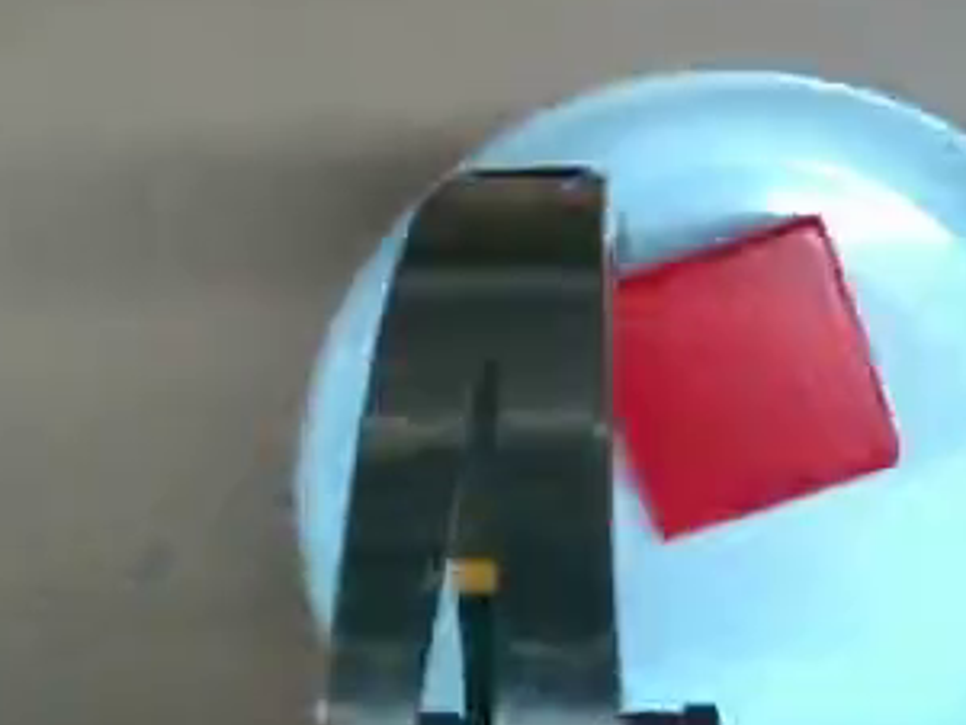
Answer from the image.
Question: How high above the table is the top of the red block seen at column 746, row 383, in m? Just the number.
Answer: 0.053

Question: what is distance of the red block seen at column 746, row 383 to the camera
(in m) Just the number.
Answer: 0.224

